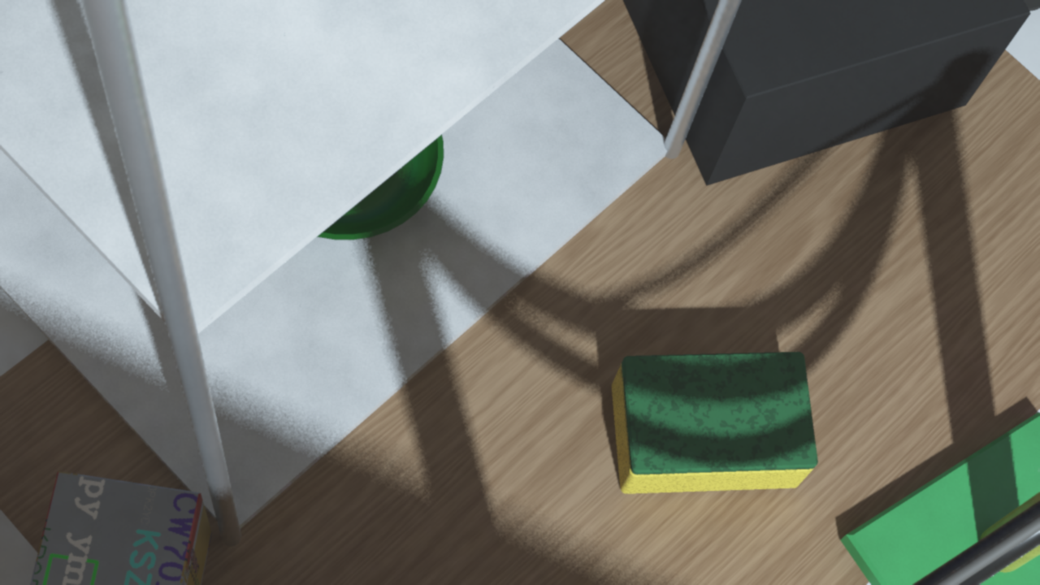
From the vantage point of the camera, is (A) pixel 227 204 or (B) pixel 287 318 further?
(B) pixel 287 318

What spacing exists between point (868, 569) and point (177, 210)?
0.41 meters

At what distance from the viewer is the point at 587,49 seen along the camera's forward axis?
930 mm

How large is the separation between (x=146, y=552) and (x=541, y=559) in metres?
0.19

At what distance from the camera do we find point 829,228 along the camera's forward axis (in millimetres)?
904

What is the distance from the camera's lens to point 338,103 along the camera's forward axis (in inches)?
23.72

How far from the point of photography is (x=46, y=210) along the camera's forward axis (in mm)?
858

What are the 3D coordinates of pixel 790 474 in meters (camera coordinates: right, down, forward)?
(0.129, 0.087, 0.823)

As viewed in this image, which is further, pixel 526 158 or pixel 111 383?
pixel 526 158

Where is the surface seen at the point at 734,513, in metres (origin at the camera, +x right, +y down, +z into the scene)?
(0.104, 0.108, 0.840)

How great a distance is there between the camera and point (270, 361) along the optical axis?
0.84 metres

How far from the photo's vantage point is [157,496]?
0.74m

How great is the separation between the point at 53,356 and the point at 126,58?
0.48 m

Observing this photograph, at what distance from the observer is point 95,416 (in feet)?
2.72

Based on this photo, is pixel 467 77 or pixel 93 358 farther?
pixel 93 358

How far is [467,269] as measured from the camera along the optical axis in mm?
868

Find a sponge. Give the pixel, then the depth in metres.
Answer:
[712,422], 0.815 metres

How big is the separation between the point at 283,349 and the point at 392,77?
266 mm
